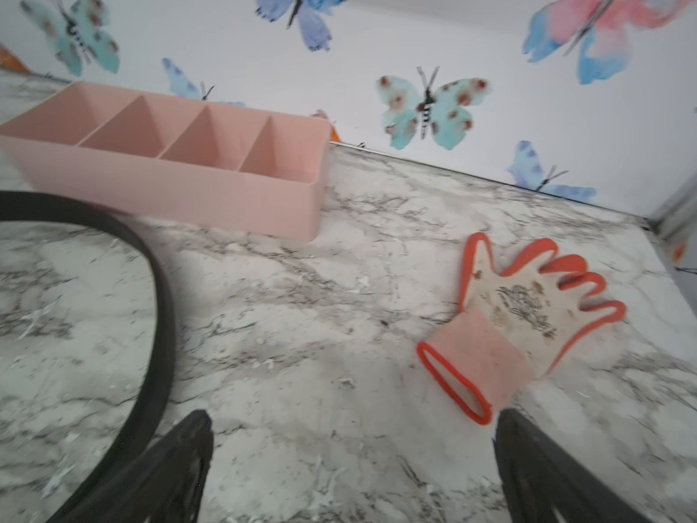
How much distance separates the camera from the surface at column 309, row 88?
Around 42.4 cm.
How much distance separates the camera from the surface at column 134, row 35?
Around 42.1 cm.
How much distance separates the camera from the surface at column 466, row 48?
Around 35.6 cm.
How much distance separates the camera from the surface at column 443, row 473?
Around 19.7 cm.
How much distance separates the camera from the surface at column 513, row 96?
Around 37.7 cm.
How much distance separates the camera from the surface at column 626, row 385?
Around 25.1 cm.
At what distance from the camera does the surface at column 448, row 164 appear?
Around 45.3 cm.
